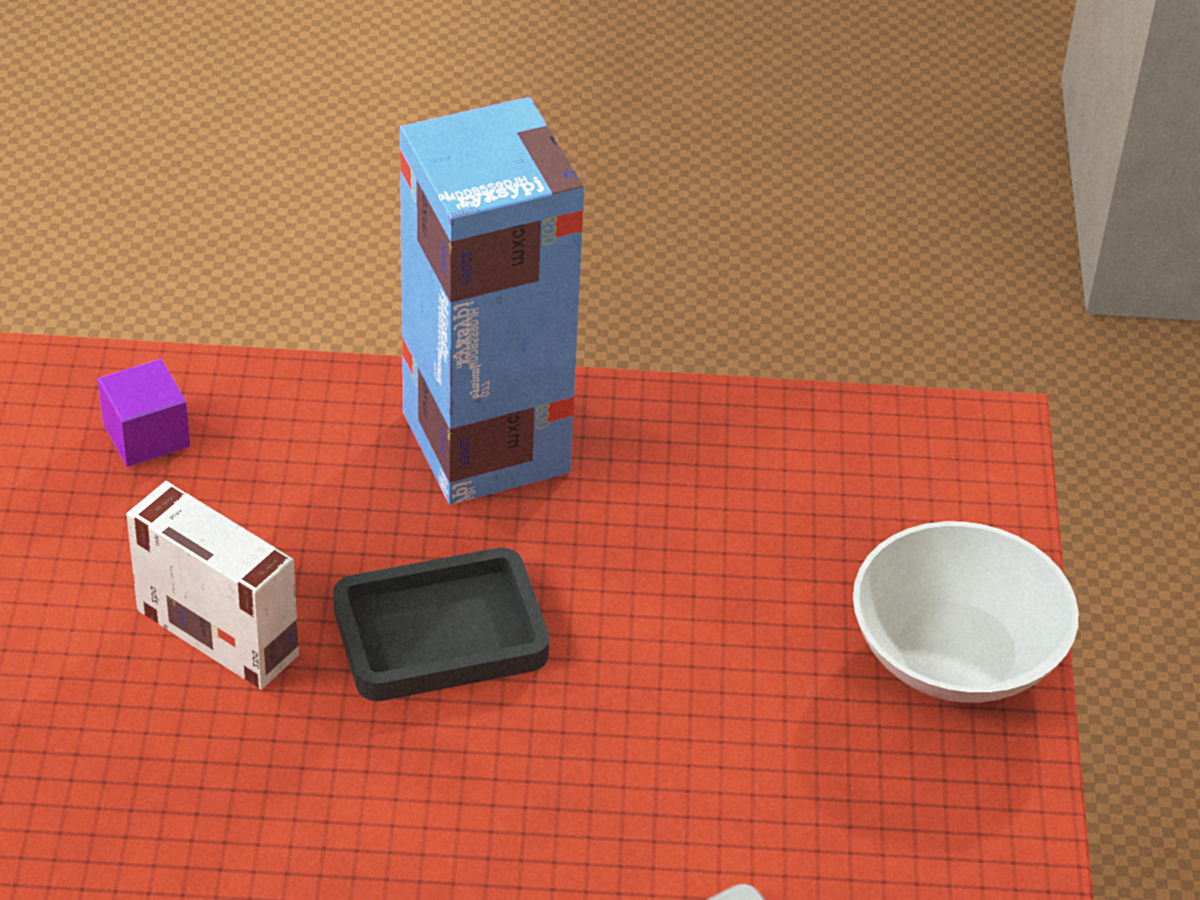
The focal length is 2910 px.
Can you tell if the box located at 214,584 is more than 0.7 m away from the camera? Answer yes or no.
Yes
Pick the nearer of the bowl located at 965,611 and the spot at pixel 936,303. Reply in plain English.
The bowl located at 965,611 is nearer.
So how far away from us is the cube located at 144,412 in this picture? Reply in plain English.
1.55 m from the camera.
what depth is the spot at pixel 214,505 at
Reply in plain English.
About 1.55 m from the camera.
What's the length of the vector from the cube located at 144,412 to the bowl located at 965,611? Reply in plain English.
Roughly 0.45 m.
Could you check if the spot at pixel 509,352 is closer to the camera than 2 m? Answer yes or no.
Yes
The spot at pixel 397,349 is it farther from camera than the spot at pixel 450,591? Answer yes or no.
Yes
